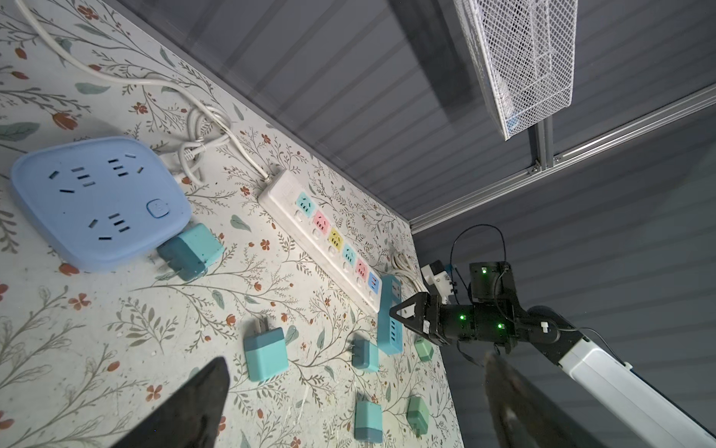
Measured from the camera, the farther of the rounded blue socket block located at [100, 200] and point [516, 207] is point [516, 207].
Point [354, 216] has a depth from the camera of 628 millimeters.
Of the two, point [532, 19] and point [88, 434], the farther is point [532, 19].
